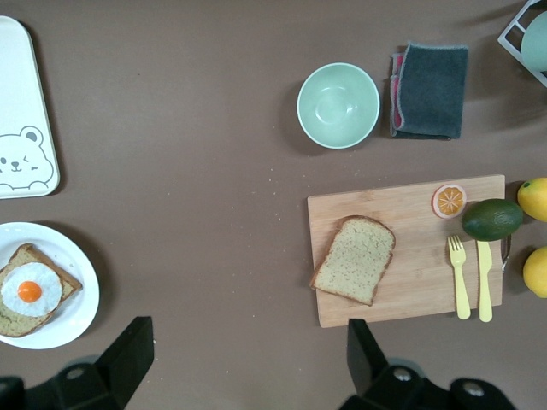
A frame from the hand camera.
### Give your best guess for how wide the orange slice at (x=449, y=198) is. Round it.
Approx. 2 inches.

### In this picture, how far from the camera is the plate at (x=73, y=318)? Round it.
Approx. 22 inches.

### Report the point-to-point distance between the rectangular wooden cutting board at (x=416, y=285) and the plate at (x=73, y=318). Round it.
Approx. 24 inches.

